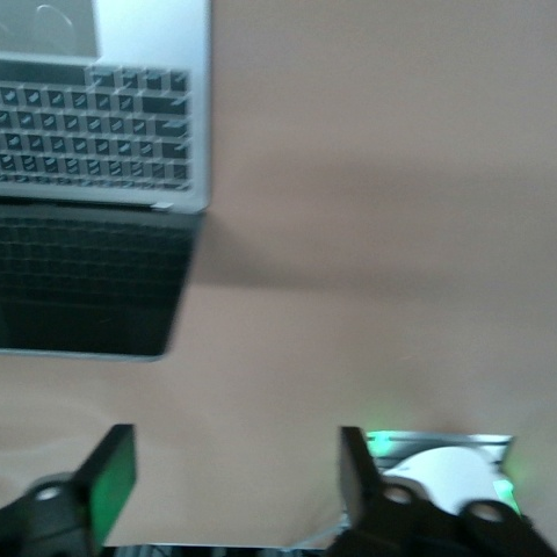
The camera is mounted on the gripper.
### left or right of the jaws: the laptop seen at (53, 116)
left

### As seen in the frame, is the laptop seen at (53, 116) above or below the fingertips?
above

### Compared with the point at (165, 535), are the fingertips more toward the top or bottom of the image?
top

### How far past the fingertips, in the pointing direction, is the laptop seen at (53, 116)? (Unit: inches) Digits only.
9.3

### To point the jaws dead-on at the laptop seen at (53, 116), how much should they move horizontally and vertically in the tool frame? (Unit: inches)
left: 6.7; up: 6.8

